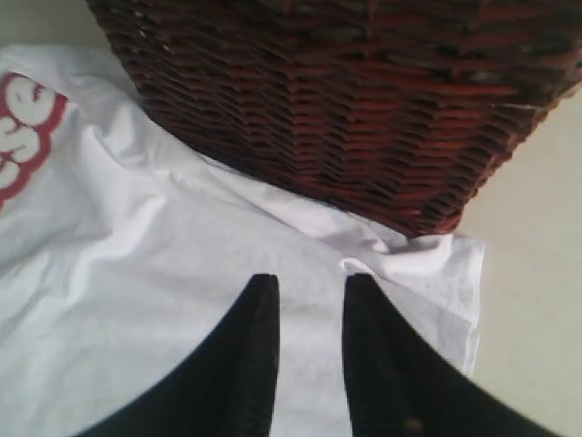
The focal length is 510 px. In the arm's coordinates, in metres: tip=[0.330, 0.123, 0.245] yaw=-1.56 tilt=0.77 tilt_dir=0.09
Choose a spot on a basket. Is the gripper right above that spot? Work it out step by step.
Basket: at (367, 76)
Going straight down, the gripper lands at: (328, 366)
Error right in the picture ≈ 0.021 m
Error up in the picture ≈ 0.123 m
Picture right, in the arm's axes = (cos(yaw), sin(yaw)) = (cos(-1.56), sin(-1.56)) = (0.011, -1.000)
Picture up, in the arm's axes = (-sin(yaw), cos(yaw)) = (1.000, 0.011)
Move = error right · picture right + error up · picture up = 0.021 · (0.011, -1.000) + 0.123 · (1.000, 0.011) = (0.123, -0.020) m
New position = tip + move = (0.330, 0.123) + (0.123, -0.020) = (0.453, 0.103) m
Length of the move = √(0.123² + (-0.020)²) = 0.125 m
Lined up (within 0.02 m)? 0.125 ≥ 0.02, so no
